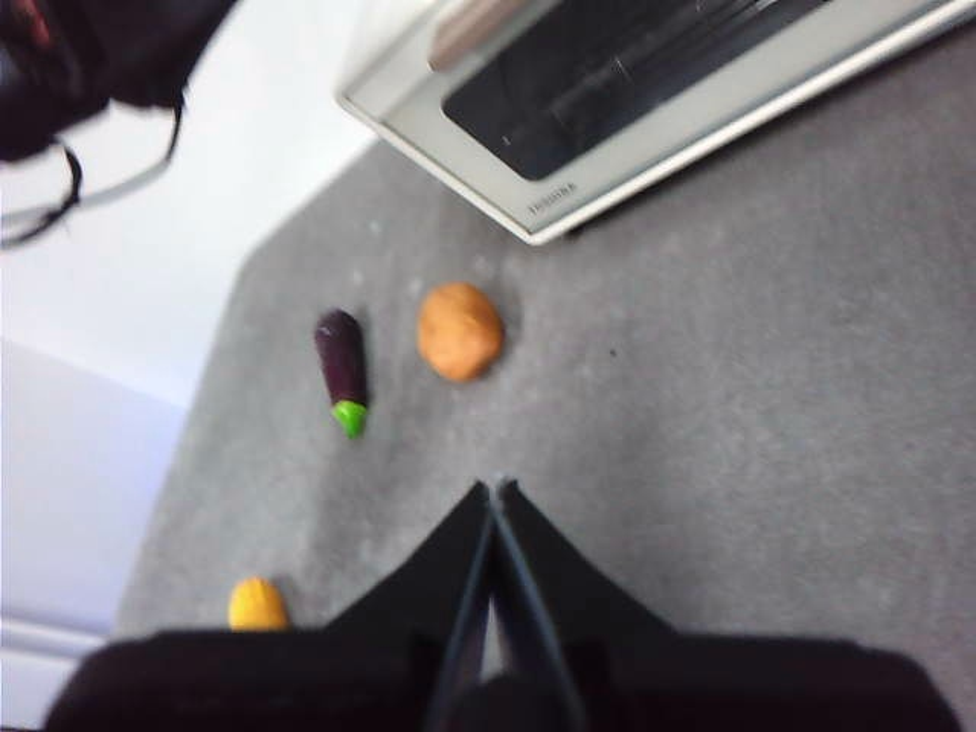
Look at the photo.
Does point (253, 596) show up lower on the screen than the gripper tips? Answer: yes
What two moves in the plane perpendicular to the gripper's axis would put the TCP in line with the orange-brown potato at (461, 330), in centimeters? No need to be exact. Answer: left by 3 cm; down by 8 cm
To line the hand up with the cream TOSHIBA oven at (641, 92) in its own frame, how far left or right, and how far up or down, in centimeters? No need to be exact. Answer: right by 8 cm; up by 7 cm
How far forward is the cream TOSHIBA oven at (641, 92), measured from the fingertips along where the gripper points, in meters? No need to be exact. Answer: 0.30 m
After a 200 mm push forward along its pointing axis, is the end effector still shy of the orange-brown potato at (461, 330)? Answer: yes
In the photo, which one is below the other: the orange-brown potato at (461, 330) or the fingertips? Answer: the fingertips
